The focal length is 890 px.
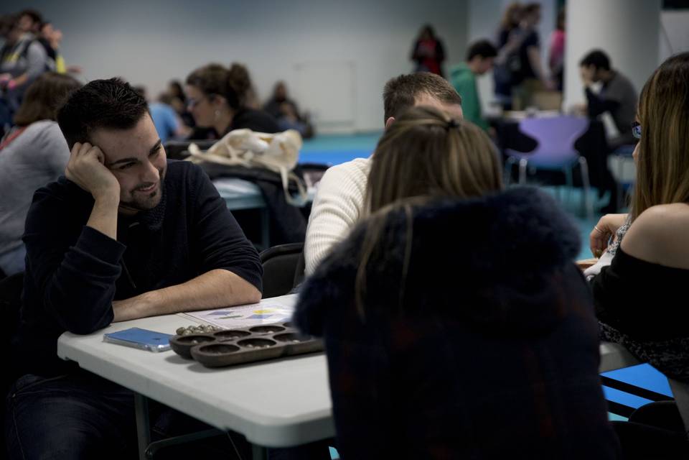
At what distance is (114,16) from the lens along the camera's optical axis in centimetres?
1595

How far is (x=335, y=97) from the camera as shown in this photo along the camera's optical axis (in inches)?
696

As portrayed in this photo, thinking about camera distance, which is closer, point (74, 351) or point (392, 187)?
point (392, 187)

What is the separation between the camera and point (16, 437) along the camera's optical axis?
188 centimetres

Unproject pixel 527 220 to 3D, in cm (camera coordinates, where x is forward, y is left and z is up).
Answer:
(117, -24, 1)

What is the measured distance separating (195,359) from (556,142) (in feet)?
21.7

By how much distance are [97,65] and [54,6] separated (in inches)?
47.2

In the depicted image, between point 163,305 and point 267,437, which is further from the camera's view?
point 163,305

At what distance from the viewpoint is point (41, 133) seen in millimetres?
3412

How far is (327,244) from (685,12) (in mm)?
8229

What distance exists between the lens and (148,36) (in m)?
16.3

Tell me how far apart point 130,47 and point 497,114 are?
8309mm

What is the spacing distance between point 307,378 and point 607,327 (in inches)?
24.6

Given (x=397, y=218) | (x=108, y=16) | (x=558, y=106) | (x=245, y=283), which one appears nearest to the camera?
(x=397, y=218)

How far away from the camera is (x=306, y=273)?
7.72 feet

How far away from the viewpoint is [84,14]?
15656 mm

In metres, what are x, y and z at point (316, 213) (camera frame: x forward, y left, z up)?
(2.27, 0.07, 0.04)

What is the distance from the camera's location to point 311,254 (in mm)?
2176

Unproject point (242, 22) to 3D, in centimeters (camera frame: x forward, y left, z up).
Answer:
(1700, 194, 396)

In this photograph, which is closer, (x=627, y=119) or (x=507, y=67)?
(x=627, y=119)

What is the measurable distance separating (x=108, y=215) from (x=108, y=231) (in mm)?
49

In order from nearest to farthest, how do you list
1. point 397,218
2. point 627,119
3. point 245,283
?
point 397,218, point 245,283, point 627,119

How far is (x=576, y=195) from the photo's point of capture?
29.3 feet
